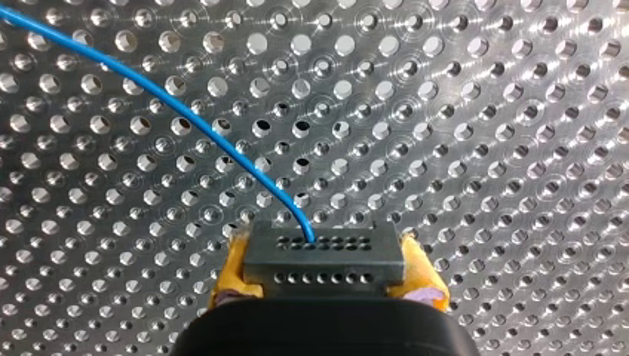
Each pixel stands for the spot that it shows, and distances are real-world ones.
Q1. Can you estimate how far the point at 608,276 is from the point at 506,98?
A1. 130 millimetres.

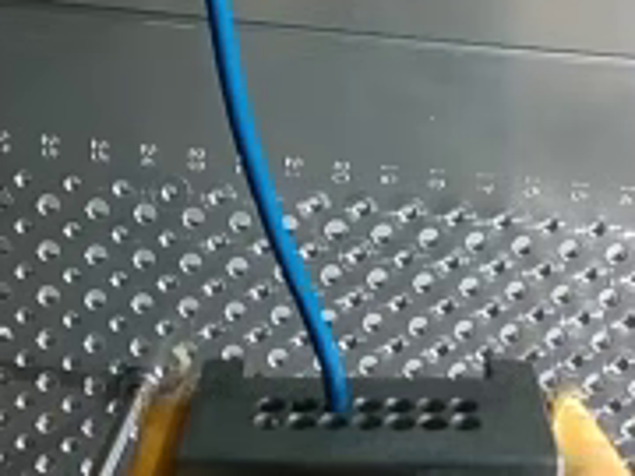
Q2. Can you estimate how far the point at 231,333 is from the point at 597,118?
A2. 179 millimetres.

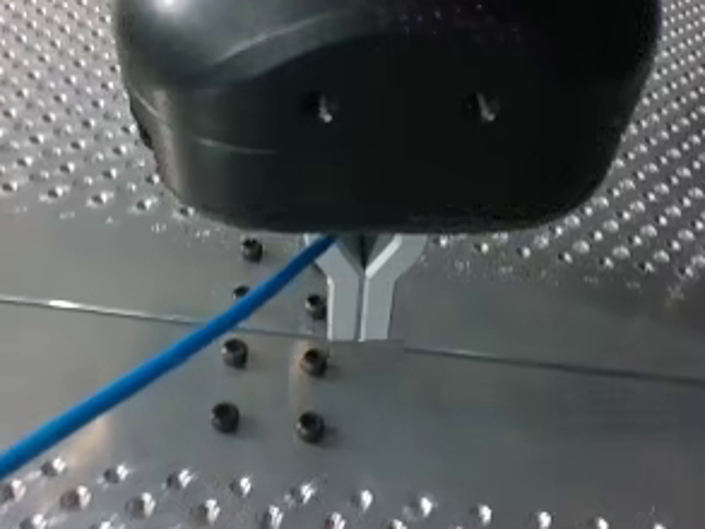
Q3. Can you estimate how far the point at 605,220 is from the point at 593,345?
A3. 96 millimetres.

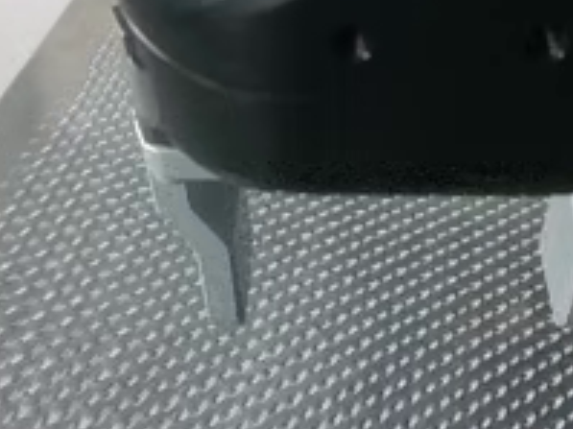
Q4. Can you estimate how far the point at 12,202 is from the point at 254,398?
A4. 267 millimetres.

